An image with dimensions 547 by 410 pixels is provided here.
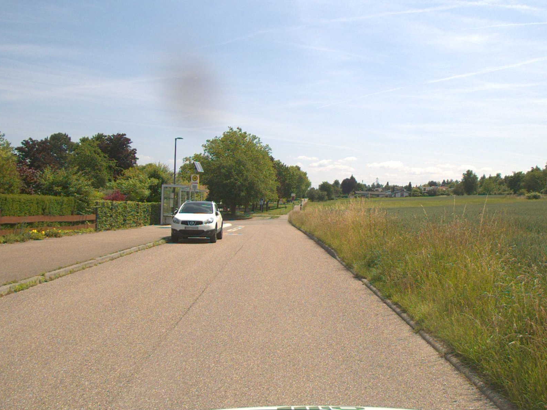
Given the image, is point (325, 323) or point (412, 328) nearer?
point (412, 328)

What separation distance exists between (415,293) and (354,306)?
0.94 metres

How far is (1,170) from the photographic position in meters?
17.9

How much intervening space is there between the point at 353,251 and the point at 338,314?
5701 mm

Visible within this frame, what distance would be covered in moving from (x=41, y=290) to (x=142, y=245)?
876 cm

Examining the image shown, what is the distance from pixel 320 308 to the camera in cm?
807

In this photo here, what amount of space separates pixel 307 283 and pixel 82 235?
13101mm

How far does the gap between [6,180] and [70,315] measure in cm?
1216

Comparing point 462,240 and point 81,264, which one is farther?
point 81,264

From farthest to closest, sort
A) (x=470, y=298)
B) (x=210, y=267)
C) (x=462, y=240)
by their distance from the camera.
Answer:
(x=210, y=267) → (x=462, y=240) → (x=470, y=298)

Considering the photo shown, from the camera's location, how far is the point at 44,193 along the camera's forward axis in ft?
74.7

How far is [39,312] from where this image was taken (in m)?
7.70

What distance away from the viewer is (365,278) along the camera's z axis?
11.0 metres

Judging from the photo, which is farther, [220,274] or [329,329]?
[220,274]

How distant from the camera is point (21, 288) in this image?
9343 millimetres

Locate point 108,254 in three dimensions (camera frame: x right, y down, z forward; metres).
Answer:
(-4.36, 1.25, 14.78)

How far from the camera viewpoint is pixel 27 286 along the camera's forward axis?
379 inches

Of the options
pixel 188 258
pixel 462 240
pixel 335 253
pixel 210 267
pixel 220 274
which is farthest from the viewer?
pixel 335 253

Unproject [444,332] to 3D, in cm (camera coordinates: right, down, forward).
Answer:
(192, 136, 614)

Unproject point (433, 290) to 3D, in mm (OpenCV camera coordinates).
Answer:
(2143, 1087, 7327)

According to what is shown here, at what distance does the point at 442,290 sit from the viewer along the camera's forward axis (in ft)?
23.4

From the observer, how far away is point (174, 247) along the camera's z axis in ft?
62.6

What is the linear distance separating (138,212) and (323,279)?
74.9 feet
